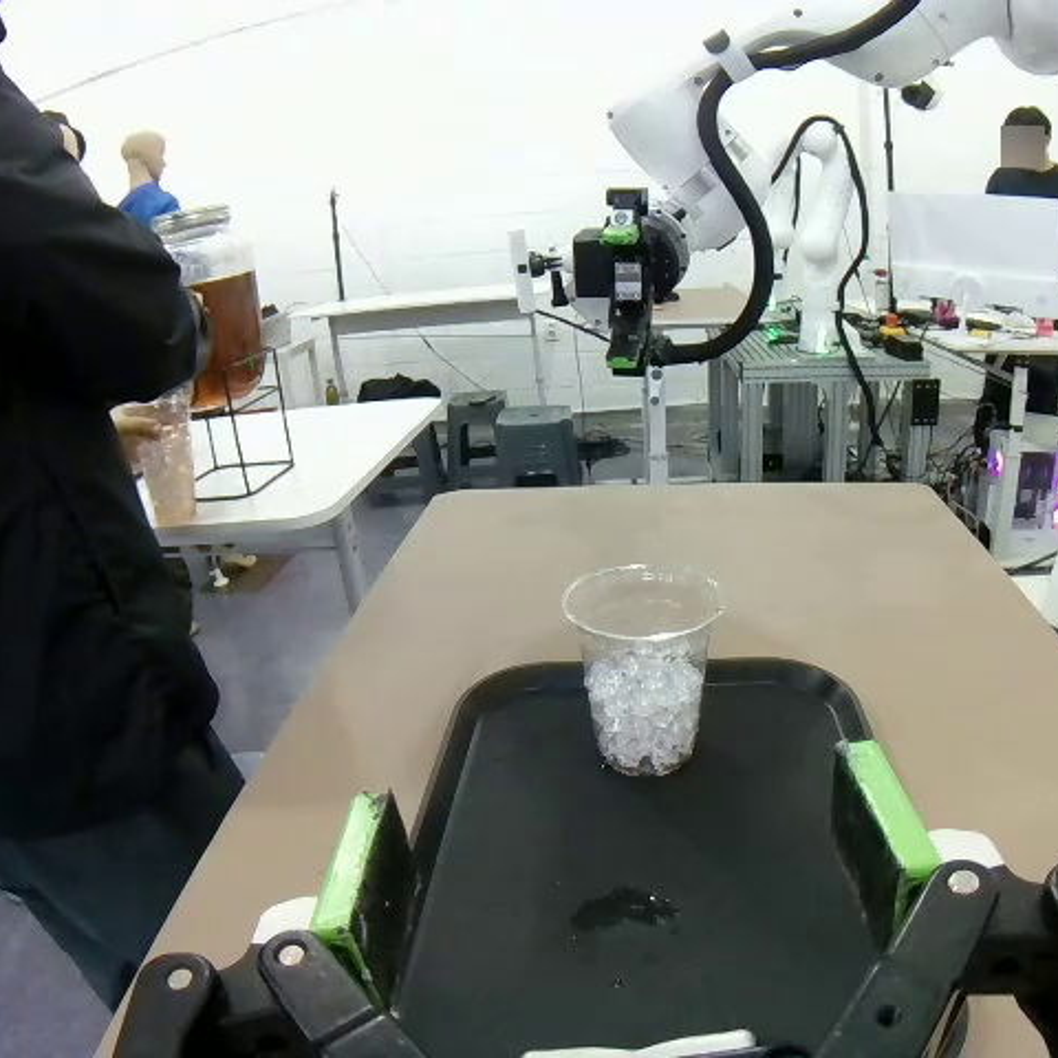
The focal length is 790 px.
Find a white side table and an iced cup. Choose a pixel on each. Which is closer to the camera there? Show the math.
White side table: at (311, 452), depth ≈ 109.2 cm
Iced cup: at (644, 673), depth ≈ 42.2 cm
Comparison: 42.2 < 109.2
Closer to the camera: iced cup
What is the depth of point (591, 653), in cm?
43.0
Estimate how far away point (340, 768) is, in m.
0.476
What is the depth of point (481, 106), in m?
3.454
